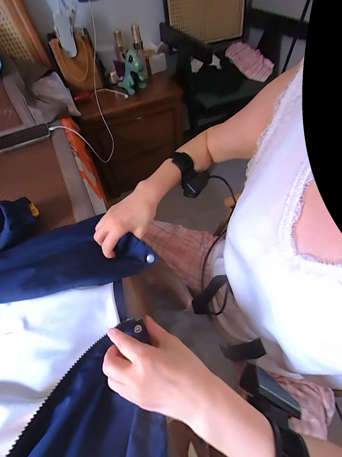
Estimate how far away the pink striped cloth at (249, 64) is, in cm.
93.9
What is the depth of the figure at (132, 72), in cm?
80.2
